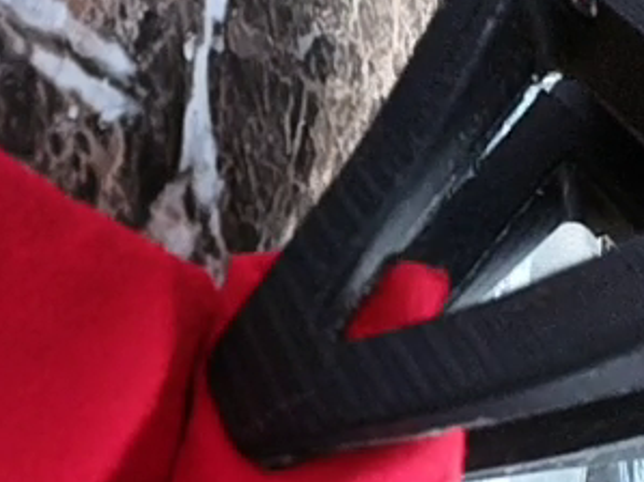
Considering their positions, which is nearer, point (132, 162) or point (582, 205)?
point (132, 162)

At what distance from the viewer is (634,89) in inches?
3.08

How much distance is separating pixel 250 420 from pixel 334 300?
1.5cm

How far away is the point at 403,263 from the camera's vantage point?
0.274 ft

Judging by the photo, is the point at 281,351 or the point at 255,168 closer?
the point at 281,351

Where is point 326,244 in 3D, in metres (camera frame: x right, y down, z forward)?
(0.000, 0.000, 0.080)

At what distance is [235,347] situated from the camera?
8.0 centimetres

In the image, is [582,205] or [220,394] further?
[582,205]

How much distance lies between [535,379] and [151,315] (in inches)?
1.59

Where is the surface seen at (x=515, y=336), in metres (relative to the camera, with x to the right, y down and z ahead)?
(0.018, 0.009, 0.068)

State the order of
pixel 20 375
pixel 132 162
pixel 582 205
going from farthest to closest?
pixel 582 205, pixel 132 162, pixel 20 375

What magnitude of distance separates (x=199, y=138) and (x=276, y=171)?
21 mm

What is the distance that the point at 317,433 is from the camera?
73 mm

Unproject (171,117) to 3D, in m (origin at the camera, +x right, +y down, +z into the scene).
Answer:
(-0.019, -0.016, 0.092)

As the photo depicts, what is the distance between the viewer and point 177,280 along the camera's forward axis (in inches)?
3.20

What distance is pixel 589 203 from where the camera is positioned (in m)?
0.107

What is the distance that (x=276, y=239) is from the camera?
4.59 inches

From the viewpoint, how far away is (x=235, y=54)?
0.106m

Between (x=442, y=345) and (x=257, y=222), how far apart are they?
48 mm

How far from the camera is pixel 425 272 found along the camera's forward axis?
82 mm

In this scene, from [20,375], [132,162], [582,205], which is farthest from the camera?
[582,205]

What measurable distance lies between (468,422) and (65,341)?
0.040 m

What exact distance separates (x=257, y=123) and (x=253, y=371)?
46 mm
